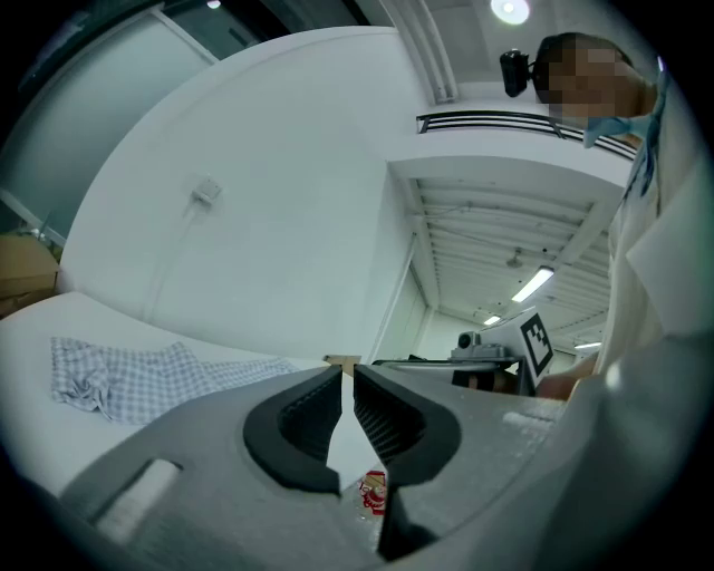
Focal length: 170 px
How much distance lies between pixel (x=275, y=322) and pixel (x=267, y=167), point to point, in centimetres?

73.7

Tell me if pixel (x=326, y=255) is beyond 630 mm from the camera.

Yes.

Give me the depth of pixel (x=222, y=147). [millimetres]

432

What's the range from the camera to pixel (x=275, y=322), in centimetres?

81.1

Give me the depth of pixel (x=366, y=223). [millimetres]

1295

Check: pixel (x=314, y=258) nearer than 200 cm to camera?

Yes.

